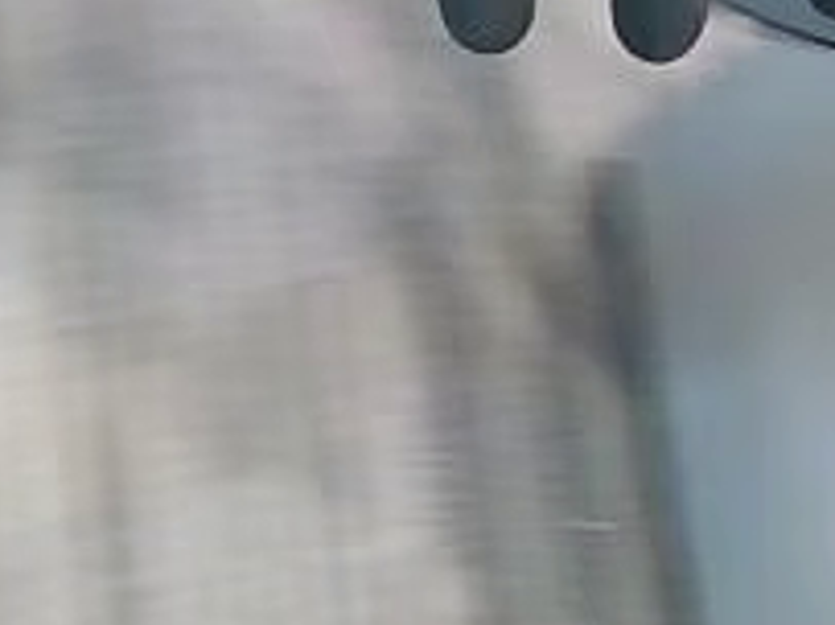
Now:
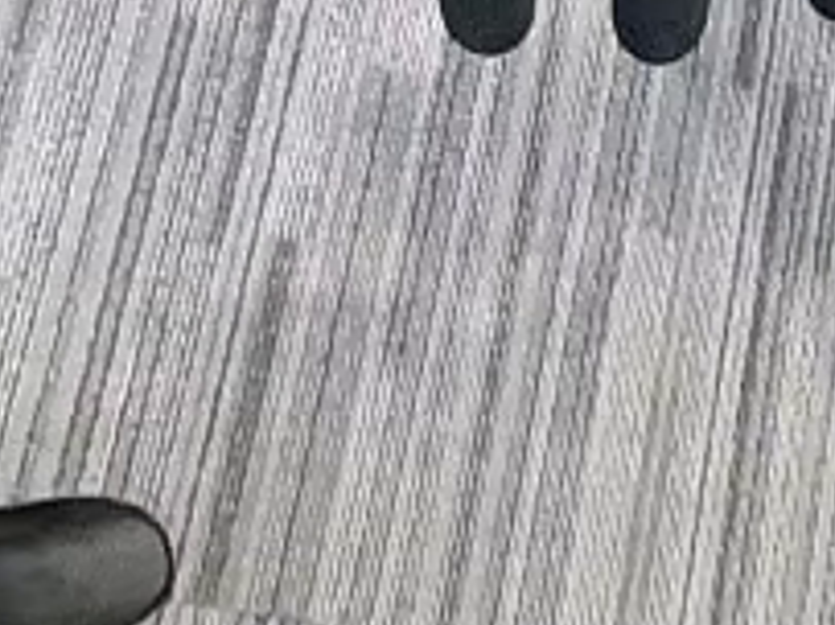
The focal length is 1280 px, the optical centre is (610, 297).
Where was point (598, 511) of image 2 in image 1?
out of view
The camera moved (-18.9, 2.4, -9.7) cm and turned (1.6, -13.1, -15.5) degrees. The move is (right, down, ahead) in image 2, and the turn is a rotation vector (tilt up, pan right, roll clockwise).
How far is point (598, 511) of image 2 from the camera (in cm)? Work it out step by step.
In image 1: out of view, so can't triangulate
Depth: about 66.8 cm
